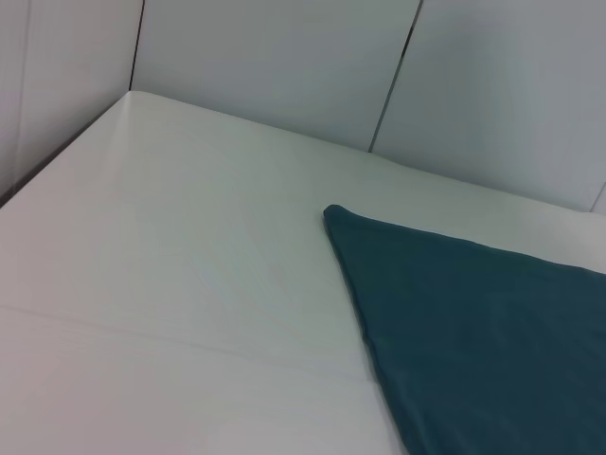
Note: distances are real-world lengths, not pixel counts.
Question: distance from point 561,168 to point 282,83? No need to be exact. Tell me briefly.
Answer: The distance separating point 561,168 and point 282,83 is roughly 47cm.

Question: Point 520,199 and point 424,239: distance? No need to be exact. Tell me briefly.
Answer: The distance separating point 520,199 and point 424,239 is roughly 36cm.

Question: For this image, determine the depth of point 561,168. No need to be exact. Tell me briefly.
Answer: Point 561,168 is at a depth of 95cm.

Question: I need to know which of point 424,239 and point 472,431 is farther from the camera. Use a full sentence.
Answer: Between point 424,239 and point 472,431, the greater distance from the camera belongs to point 424,239.

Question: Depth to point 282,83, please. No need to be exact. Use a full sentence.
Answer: Relative to the camera, point 282,83 sits at a depth of 87cm.

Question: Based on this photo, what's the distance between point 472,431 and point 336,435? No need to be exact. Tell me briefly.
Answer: A string stretched from point 472,431 to point 336,435 would measure 9cm.

